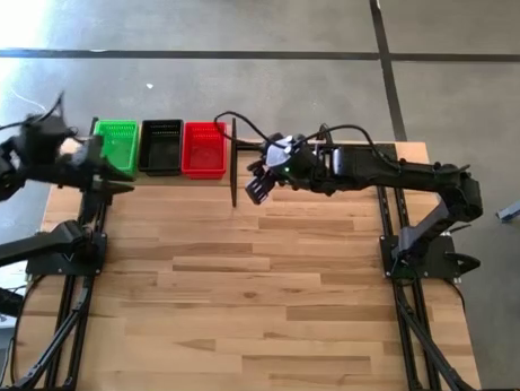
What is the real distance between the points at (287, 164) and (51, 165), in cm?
43.8
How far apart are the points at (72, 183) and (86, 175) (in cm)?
3.4
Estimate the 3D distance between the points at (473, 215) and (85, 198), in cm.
72.5
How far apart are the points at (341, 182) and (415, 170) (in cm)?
13.4
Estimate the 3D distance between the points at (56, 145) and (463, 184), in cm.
76.1
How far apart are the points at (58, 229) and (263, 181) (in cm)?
54.1
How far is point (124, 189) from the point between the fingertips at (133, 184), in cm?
2.8
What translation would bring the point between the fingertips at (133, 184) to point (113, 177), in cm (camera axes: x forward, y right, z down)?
-0.6, -4.2, -1.4
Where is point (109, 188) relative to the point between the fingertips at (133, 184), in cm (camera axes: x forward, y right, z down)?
-5.2, -3.3, 0.9
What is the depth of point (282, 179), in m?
0.75
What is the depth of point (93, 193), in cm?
68.3
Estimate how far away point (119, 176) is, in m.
0.77
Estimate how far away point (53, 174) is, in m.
0.68
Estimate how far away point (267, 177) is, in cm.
77.0
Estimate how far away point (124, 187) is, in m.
0.75
